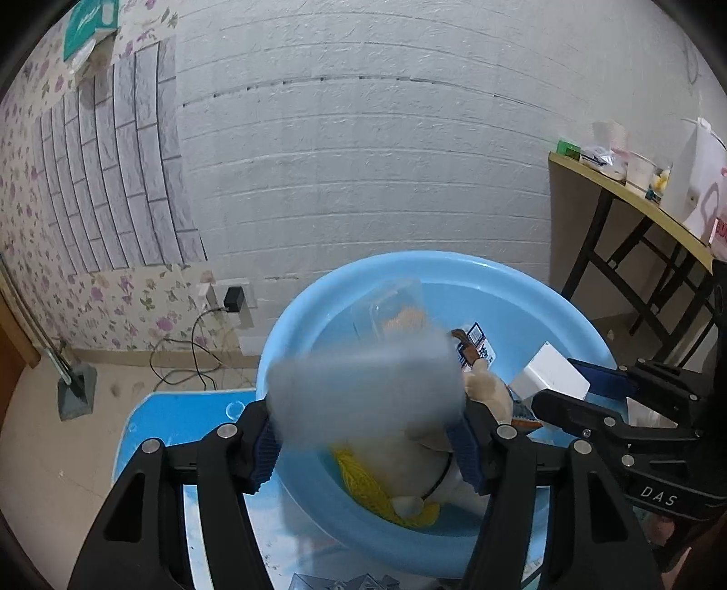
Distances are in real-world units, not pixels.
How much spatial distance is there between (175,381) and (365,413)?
41.09 inches

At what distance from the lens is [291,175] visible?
535 millimetres

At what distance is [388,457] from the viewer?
13.3 centimetres

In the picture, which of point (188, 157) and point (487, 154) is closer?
point (188, 157)

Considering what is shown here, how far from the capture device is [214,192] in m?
0.53

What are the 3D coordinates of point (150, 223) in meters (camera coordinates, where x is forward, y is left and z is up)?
(0.536, 0.551, 0.206)

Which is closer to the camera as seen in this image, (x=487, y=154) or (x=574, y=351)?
(x=574, y=351)

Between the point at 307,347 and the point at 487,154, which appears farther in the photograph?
the point at 487,154

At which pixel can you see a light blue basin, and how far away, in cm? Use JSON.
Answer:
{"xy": [313, 300], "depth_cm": 20.4}

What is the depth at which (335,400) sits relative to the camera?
0.301 feet

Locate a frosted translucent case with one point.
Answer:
(364, 385)

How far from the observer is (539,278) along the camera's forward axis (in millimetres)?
795

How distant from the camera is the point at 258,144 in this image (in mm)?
478

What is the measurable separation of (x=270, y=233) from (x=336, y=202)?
173 mm

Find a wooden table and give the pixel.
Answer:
(636, 199)

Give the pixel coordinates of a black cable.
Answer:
(191,339)

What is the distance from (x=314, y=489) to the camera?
102 millimetres

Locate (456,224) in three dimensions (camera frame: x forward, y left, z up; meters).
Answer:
(0.653, -0.229, 0.198)

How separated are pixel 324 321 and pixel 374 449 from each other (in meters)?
0.11

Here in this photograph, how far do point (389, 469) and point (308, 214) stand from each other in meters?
0.57

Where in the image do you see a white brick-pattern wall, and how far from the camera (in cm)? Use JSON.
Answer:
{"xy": [364, 159], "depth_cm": 53.2}

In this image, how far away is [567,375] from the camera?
0.413 ft

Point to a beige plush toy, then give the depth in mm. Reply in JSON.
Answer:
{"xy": [488, 390], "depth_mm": 121}
